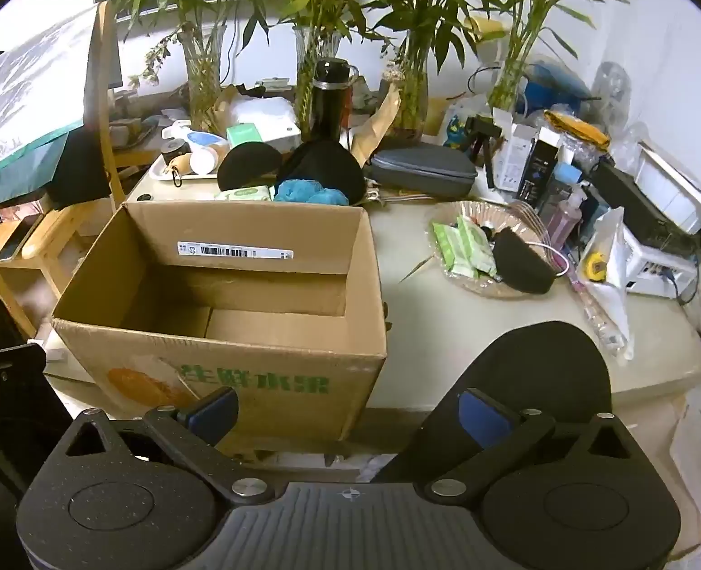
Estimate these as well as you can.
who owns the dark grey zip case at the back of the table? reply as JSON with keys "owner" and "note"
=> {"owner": null, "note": "can't tell from the photo who owns it"}
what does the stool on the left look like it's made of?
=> light-coloured wood
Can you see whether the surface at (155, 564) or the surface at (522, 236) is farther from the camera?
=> The surface at (522, 236).
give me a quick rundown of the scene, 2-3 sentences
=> A pale table is crowded with household items, with an open, empty-looking box at the front left and a dish holding green packets and a black item to the right. Leafy green plants in clear vases stand along the back, and bottles, boxes and bags are piled up on the right. The gripper's two dark jaws are open at the bottom of the view.
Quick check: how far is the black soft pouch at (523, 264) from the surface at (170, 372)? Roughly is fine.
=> 49 centimeters.
